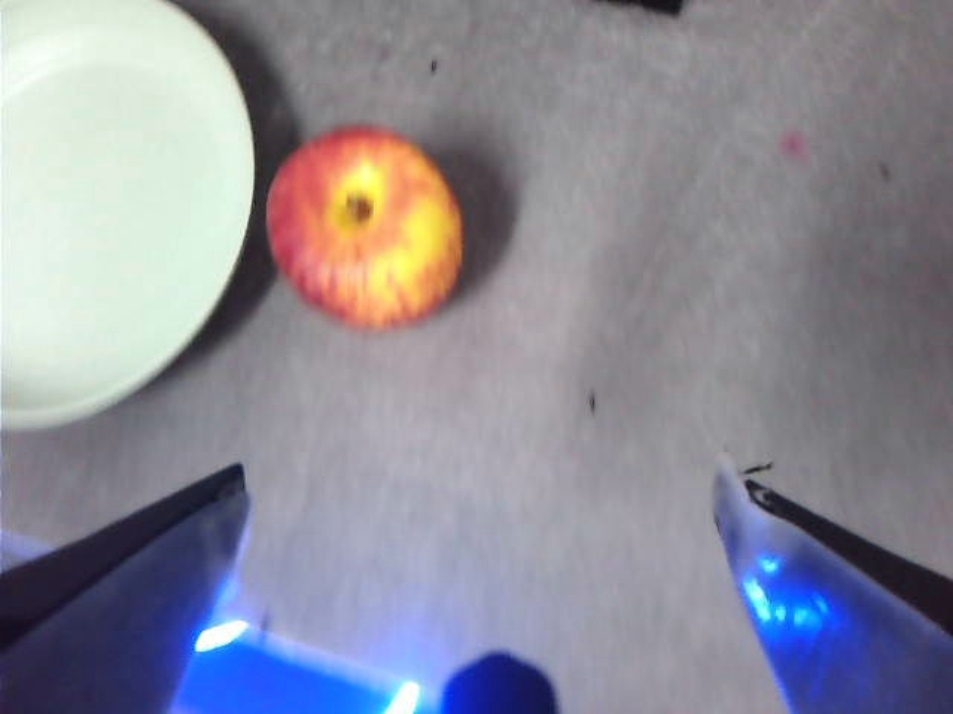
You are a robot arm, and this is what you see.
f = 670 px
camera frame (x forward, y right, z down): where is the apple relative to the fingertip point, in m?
(0.104, -0.043, -0.069)
